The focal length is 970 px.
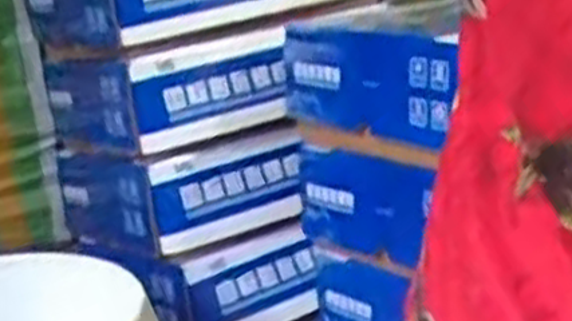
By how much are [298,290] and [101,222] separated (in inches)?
11.01

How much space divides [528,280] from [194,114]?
87.7 centimetres

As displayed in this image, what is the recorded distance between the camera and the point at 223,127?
3.766 feet

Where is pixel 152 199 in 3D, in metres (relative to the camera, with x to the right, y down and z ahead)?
(-0.156, 0.046, 1.129)

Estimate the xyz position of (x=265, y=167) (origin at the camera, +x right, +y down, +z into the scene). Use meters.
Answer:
(-0.025, 0.009, 1.186)

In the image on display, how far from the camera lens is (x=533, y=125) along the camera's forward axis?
24.4 cm

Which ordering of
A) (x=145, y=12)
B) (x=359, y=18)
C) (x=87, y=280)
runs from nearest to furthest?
(x=87, y=280), (x=145, y=12), (x=359, y=18)

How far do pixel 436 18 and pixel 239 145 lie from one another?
11.11 inches

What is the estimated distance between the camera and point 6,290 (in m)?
0.922

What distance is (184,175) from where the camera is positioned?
1147mm

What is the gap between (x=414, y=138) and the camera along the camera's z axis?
99.6 cm

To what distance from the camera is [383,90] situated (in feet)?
3.238

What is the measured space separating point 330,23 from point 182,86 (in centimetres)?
19.2

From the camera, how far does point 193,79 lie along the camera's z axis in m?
1.110

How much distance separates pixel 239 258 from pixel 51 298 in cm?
31.6

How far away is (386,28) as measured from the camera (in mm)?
1112

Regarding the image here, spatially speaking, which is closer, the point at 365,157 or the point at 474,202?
the point at 474,202

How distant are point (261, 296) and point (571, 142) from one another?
3.262 ft

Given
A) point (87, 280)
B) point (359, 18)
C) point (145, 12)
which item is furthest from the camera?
point (359, 18)

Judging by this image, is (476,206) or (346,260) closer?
(476,206)

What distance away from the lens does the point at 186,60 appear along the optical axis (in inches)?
43.49

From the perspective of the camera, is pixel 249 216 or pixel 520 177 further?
pixel 249 216

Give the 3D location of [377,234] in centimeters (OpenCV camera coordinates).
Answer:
(10.0, 8.1, 107.6)
